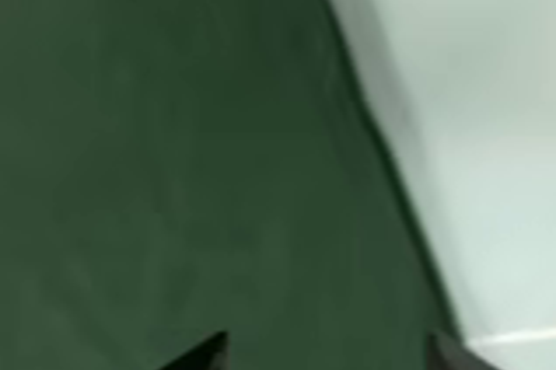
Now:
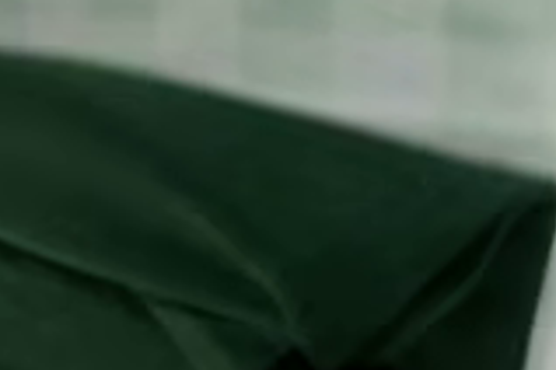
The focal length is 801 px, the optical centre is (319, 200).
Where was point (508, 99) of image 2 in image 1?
out of view
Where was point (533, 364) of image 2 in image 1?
out of view
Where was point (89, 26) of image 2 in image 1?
out of view
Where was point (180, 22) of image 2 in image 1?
out of view
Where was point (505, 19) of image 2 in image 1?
out of view
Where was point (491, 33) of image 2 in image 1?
out of view
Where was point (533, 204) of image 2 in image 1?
out of view
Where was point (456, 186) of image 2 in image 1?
out of view
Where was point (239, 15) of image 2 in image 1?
out of view
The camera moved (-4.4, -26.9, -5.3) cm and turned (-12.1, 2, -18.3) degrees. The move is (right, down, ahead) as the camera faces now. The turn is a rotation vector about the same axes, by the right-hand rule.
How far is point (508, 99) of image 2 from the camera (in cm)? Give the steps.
In image 1: out of view, so can't triangulate
Depth by eye ≈ 22.9 cm
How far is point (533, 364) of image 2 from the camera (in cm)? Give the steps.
In image 1: out of view, so can't triangulate
Depth by eye ≈ 24.8 cm
